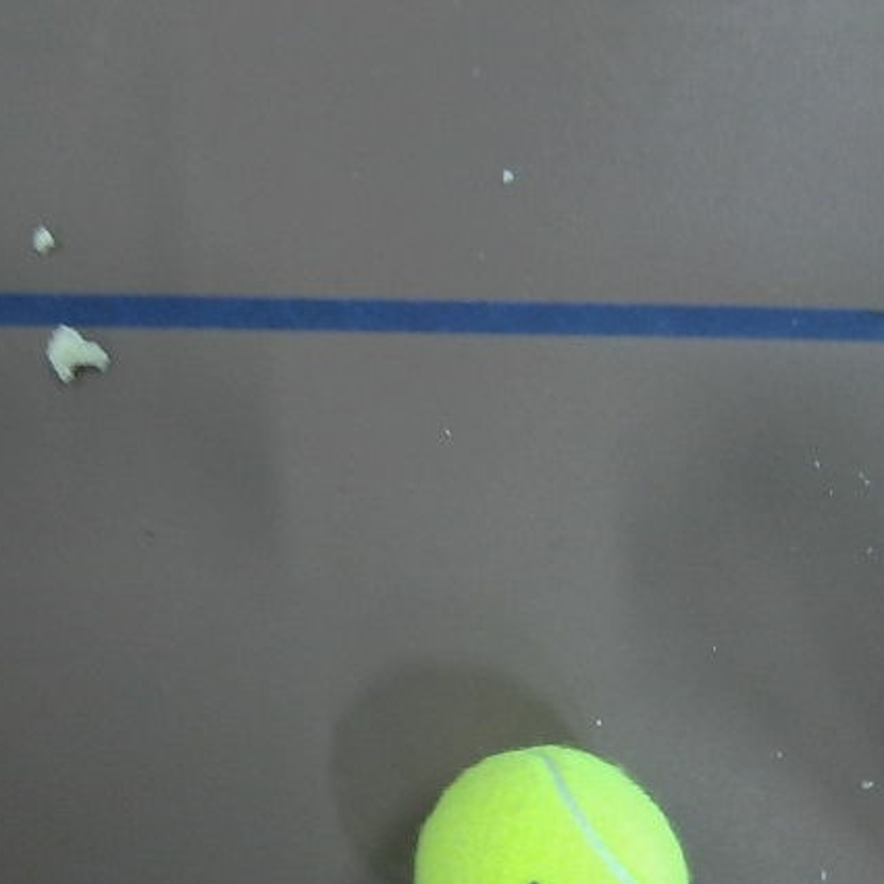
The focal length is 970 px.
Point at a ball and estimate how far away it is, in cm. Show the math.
Location: (548, 860)
Endpoints: (417, 853), (683, 853)
Size in the image = 683 - 417 = 266 px
Real size: about 6.6 cm
Depth = focal length * real size / size in the image = 970 * 6.6 / 266 = 24.1 cm
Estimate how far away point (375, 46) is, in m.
0.284
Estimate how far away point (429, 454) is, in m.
0.283
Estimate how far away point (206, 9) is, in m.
0.282
